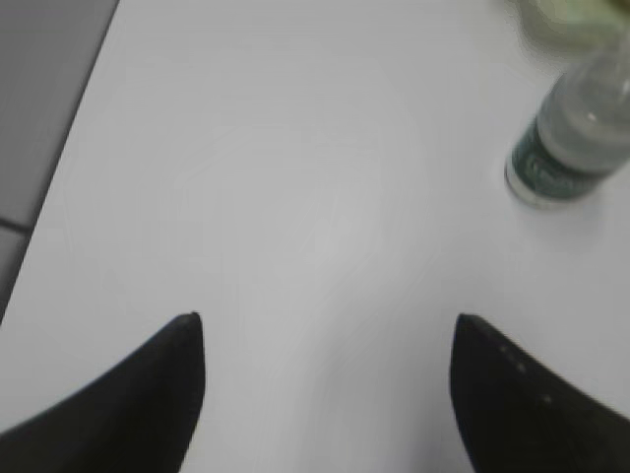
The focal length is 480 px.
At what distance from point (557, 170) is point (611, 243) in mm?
87

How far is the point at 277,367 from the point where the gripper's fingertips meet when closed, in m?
0.23

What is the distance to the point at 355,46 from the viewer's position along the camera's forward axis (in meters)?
0.40

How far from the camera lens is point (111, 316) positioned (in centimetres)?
35.5

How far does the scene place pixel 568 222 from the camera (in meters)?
0.34

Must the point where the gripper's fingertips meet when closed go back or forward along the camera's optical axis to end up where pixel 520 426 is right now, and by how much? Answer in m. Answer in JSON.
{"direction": "back", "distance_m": 0.037}

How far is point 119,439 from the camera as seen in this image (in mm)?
75

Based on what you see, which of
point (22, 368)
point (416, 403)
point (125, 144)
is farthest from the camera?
point (125, 144)

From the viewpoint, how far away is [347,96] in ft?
1.27

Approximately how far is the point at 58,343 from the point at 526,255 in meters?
0.34

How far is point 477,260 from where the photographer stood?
1.111 feet

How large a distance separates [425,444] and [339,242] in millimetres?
143

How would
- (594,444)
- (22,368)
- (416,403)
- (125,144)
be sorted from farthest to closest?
(125,144) → (22,368) → (416,403) → (594,444)

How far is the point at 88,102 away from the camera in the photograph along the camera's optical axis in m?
0.41

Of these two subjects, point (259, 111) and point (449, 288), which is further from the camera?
point (259, 111)

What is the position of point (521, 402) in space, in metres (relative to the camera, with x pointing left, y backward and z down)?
(-0.035, -0.083, 0.031)

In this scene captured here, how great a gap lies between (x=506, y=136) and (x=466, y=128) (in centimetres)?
2.9

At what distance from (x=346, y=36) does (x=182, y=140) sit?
0.524ft

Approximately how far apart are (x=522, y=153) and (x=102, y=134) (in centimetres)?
32.0

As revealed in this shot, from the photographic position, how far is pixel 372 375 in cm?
32.5

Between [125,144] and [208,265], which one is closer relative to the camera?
[208,265]

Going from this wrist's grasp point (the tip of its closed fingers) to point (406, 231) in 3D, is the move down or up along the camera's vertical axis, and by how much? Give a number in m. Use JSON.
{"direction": "up", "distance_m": 0.027}

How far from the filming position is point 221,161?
1.253 ft

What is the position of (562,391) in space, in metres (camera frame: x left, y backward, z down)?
(-0.042, -0.083, 0.029)

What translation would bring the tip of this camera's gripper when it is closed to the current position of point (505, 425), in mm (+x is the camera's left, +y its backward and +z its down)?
(-32, 31, 2)

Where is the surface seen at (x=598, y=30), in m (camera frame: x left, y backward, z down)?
(-0.203, -0.351, -0.136)

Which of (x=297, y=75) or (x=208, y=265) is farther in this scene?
(x=297, y=75)
